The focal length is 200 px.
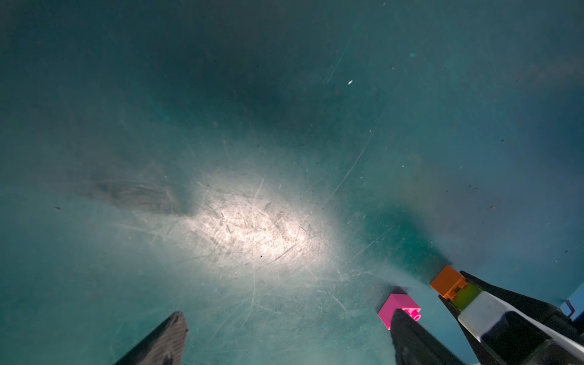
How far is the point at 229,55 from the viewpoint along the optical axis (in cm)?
9.9

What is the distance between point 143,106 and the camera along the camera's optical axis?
0.318 ft

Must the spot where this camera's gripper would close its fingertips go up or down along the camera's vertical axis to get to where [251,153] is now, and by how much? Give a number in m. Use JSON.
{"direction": "up", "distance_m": 0.071}

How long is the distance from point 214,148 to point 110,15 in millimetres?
62

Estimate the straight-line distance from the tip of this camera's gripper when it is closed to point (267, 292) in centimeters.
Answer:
8.4

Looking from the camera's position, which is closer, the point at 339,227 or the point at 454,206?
the point at 339,227

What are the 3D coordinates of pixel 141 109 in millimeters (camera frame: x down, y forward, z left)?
(-37, 97, 70)

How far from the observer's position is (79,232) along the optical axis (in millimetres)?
110

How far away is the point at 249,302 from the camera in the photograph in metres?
0.17

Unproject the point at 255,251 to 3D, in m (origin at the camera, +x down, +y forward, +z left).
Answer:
(0.041, 0.151, 0.025)

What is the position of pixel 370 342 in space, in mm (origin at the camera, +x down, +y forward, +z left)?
(185, 267, -107)

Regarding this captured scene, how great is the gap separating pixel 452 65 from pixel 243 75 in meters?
0.14

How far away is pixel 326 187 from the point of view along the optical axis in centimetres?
14.7

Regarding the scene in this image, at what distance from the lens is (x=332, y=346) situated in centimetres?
24.2

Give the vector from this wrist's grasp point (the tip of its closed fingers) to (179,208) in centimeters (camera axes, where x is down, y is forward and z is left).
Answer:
(-4.1, 2.6, 6.6)

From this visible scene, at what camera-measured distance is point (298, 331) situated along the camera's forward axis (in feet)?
0.69

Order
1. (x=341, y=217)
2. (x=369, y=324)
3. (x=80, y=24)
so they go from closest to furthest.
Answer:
(x=80, y=24)
(x=341, y=217)
(x=369, y=324)

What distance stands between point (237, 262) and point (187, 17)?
13.5cm

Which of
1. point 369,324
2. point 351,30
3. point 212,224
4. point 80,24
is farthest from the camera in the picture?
point 369,324

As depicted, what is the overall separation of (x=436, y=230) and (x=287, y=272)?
160 mm

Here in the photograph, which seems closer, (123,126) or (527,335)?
(123,126)

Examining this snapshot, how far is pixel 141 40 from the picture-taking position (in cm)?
8.7

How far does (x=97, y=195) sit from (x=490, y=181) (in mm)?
315

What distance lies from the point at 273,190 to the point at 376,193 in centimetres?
8.5

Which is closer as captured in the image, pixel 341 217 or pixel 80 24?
pixel 80 24

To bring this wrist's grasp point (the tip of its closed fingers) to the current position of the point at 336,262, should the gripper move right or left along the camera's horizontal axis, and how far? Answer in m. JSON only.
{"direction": "right", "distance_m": 0.042}

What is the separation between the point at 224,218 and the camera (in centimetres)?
13.3
